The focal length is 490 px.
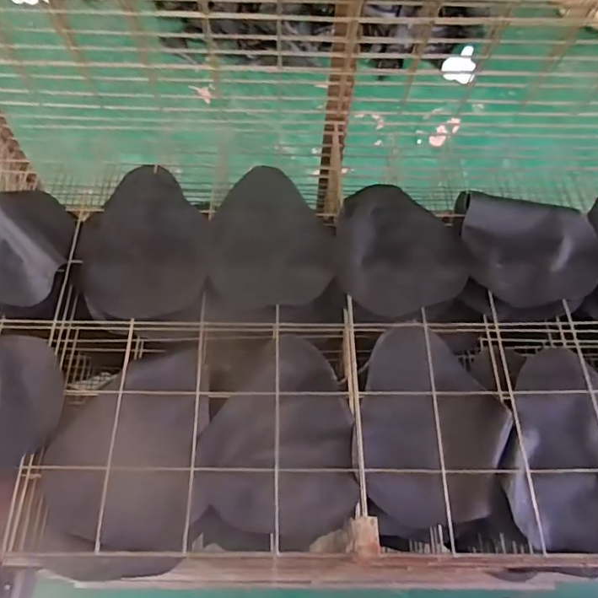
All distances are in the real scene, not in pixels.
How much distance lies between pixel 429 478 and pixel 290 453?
169 mm

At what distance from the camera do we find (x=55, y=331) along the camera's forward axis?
66.4 cm

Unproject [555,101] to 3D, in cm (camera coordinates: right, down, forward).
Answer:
(41.9, -32.1, 84.2)

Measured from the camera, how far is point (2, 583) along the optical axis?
47.2 cm

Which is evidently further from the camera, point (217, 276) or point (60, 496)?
point (217, 276)

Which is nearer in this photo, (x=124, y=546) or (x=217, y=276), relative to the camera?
(x=124, y=546)

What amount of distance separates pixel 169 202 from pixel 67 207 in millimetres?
171

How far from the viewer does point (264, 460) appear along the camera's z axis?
0.59m

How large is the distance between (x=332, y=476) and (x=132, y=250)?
425mm

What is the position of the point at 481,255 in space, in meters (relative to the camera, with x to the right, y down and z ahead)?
(0.269, -0.063, 0.747)

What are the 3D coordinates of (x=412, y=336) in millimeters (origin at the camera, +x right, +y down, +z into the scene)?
(154, 54, 674)

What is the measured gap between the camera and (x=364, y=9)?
0.70 m

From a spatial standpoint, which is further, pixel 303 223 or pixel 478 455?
pixel 303 223

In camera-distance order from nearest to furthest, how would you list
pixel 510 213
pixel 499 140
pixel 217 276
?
pixel 217 276, pixel 510 213, pixel 499 140

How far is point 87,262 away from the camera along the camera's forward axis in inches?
28.12

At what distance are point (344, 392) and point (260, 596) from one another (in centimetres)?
96.0

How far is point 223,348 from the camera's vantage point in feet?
2.18

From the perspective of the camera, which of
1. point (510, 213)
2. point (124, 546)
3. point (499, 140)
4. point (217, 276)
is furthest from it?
point (499, 140)

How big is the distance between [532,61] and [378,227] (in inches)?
13.80

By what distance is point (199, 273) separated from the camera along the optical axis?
2.279 ft

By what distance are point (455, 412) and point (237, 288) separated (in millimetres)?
337

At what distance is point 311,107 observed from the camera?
874mm

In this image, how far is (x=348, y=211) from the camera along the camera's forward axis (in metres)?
0.78
